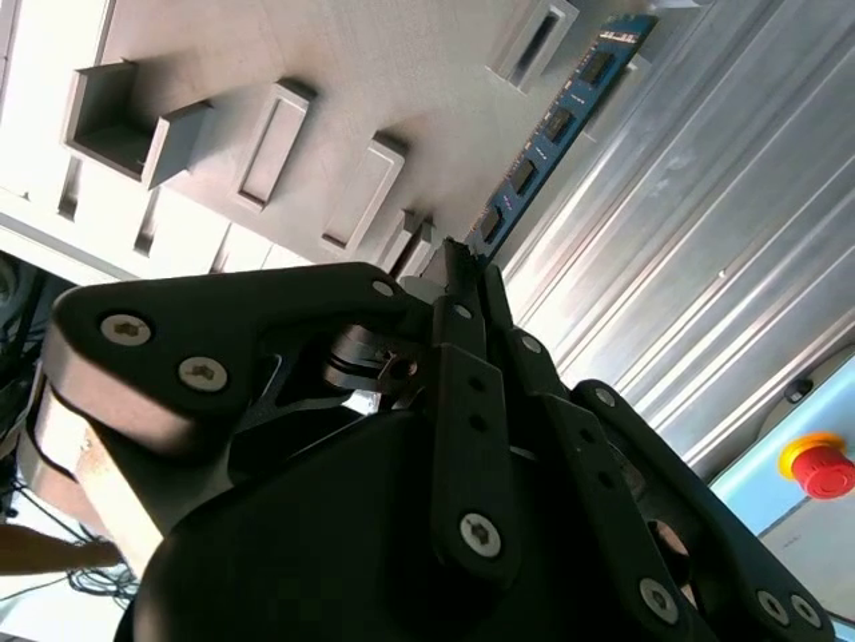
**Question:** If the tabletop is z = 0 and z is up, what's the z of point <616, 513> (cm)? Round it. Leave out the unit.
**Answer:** 20

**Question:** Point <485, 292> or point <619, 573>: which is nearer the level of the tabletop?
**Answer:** point <485, 292>

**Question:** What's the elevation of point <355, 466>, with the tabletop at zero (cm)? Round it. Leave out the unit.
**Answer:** 20

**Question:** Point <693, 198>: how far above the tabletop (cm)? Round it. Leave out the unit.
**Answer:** 0

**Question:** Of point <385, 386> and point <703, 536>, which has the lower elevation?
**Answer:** point <385, 386>

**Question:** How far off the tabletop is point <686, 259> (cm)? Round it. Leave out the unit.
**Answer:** 0

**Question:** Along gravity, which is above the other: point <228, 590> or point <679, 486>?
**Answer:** point <228, 590>

